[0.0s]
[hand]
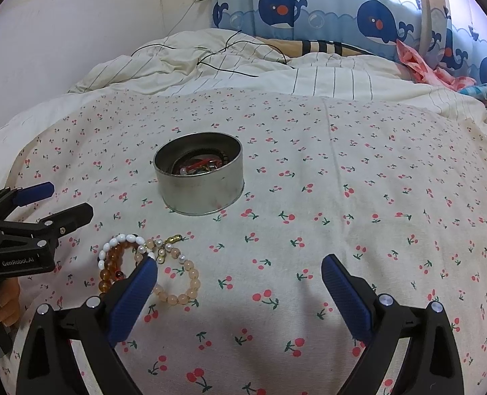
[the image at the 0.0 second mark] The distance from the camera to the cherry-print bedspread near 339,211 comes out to 17.5 cm.
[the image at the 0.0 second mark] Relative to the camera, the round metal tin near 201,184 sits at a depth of 17.9 cm.
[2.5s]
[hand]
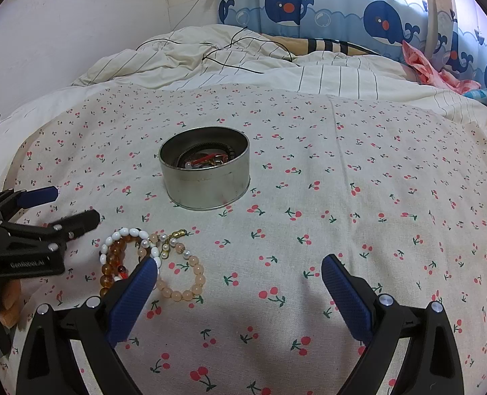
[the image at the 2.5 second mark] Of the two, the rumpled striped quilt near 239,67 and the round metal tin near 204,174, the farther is the rumpled striped quilt.
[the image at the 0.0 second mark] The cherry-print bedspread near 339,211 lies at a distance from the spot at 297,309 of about 9.7 cm.
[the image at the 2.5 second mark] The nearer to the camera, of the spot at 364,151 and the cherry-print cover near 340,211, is the cherry-print cover near 340,211.
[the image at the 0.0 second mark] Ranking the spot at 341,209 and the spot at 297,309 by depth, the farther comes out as the spot at 341,209.
